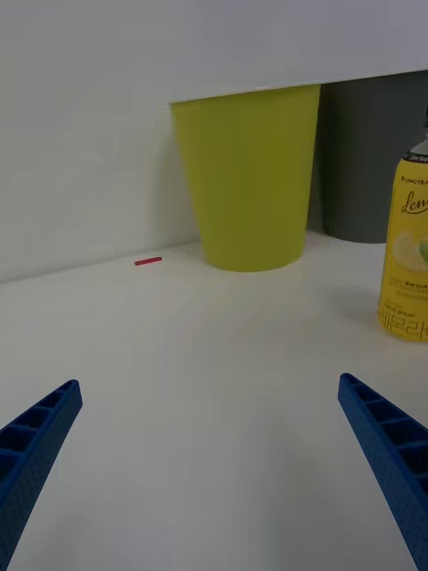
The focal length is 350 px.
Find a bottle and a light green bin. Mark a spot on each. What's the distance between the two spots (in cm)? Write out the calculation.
Bottle: at (407, 259), depth ~ 29.8 cm
Light green bin: at (250, 174), depth ~ 42.8 cm
Gap in the image plane ~ 16.7 cm
Depth gap = 42.8 - 29.8 = 13.0 cm
Straight-line distance = sqrt(gap in the image plane**2 + depth gap**2) = sqrt(16.7**2 + 13.0**2) = 21.2 cm
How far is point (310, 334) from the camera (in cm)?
35.6
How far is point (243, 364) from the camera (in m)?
0.329
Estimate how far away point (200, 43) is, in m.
0.500
